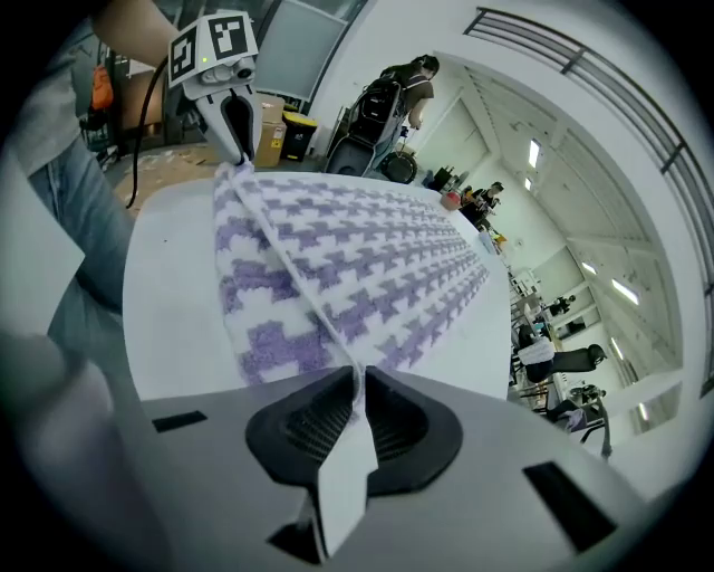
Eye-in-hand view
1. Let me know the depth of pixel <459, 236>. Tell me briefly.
64.5 cm.
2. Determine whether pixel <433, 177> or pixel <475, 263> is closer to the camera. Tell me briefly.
I'd say pixel <475, 263>.
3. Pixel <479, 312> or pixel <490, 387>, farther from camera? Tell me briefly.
Pixel <479, 312> is further.
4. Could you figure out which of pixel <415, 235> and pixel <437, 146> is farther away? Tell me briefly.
The farther one is pixel <437, 146>.
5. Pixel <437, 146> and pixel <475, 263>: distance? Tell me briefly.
The distance is about 471.2 cm.
